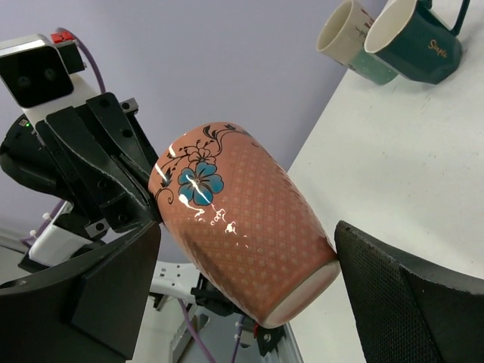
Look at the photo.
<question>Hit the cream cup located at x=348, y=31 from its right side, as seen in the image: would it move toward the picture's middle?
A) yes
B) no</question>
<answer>A)</answer>
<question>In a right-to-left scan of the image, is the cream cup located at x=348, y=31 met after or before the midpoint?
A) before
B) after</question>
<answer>A)</answer>
